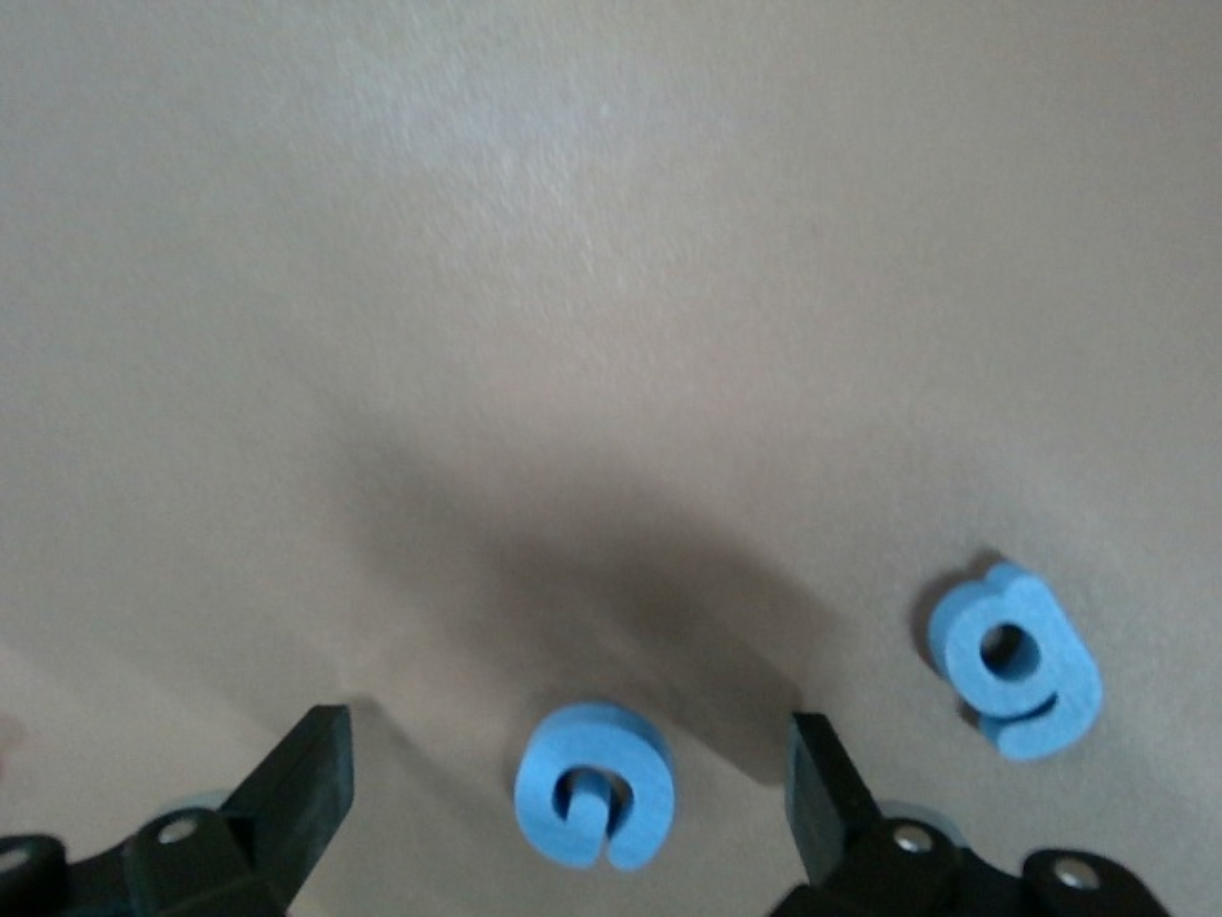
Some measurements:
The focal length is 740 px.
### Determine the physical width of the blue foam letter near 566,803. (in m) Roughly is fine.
I'd say 0.03 meters.

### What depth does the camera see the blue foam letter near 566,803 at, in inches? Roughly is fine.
It's 6 inches away.

